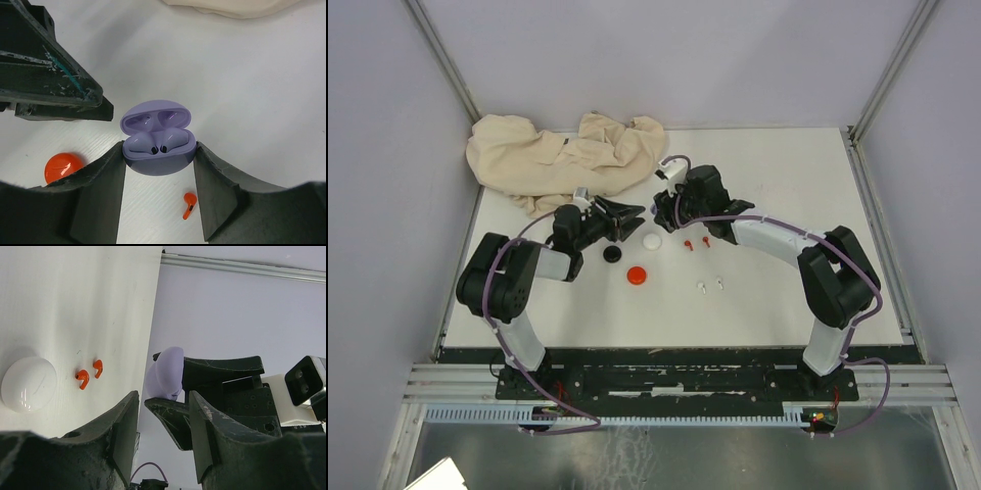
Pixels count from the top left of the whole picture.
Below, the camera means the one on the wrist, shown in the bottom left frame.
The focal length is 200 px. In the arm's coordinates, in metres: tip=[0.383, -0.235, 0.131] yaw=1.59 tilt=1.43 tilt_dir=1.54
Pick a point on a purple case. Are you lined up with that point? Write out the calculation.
Purple case: pixel (165, 375)
Where the gripper would land if lowered straight down: (32, 377)
Error right in the image ≈ 0.017 m
Error up in the image ≈ -0.002 m
Image right, in the arm's axes = (cos(yaw), sin(yaw)) = (cos(1.59), sin(1.59)) = (-0.019, 1.000)
Image up, in the arm's axes = (-sin(yaw), cos(yaw)) = (-1.000, -0.019)
Move = error right · image right + error up · image up = 0.017 · (-0.019, 1.000) + (-0.002) · (-1.000, -0.019) = (0.002, 0.017) m
Goal = tip + move = (0.383, -0.235) + (0.002, 0.017) = (0.385, -0.218) m
Length of the move = √(0.002² + 0.017²) = 0.017 m
Lined up (within 0.02 m)? 0.017 < 0.02, so yes
